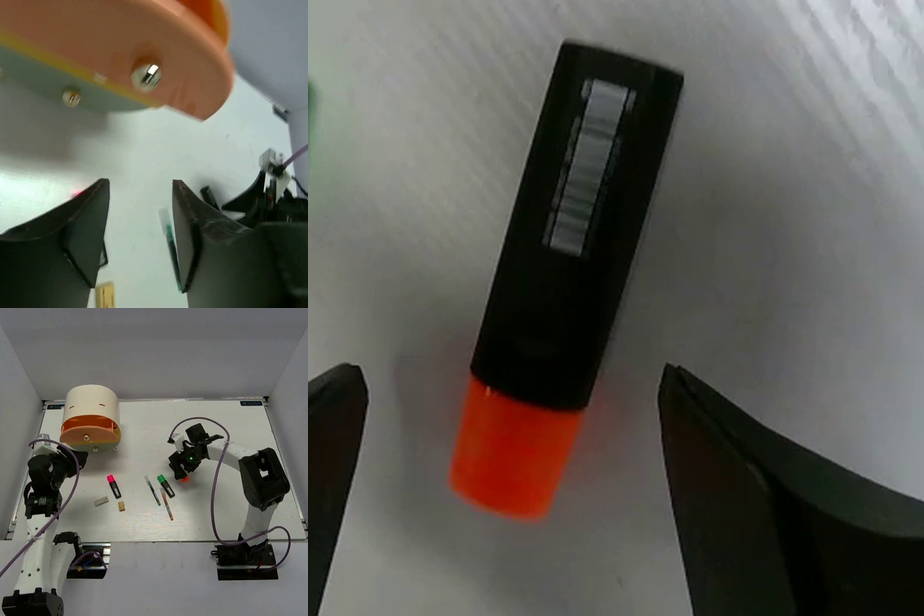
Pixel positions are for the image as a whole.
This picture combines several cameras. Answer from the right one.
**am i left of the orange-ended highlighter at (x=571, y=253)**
yep

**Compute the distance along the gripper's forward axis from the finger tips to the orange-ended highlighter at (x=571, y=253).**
0.012 meters or so.

